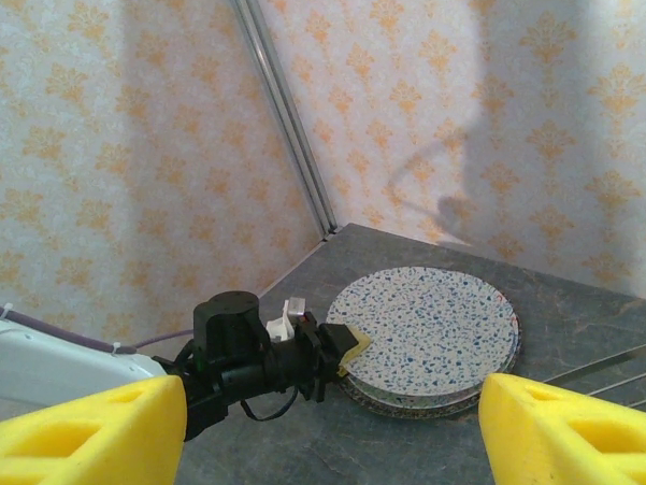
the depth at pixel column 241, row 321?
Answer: The camera sees pixel column 241, row 321 at a depth of 17.6in.
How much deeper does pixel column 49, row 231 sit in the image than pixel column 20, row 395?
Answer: How much farther pixel column 49, row 231 is than pixel column 20, row 395 from the camera: 11.7in.
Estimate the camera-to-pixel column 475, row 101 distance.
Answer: Pixel column 475, row 101 sits 22.1in from the camera.
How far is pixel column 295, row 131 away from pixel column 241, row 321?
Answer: Going straight from pixel column 295, row 131 to pixel column 241, row 321 covers 20.3in.
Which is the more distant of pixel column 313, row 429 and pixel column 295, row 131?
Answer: As for pixel column 313, row 429 and pixel column 295, row 131, the farther away is pixel column 295, row 131.
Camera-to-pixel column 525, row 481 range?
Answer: The z-distance from the camera to pixel column 525, row 481 is 2.9in.
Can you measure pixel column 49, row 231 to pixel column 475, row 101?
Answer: Measured in 3D, the distance from pixel column 49, row 231 to pixel column 475, row 101 is 25.4in.
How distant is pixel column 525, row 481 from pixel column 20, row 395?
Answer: Pixel column 20, row 395 and pixel column 525, row 481 are 15.3in apart.
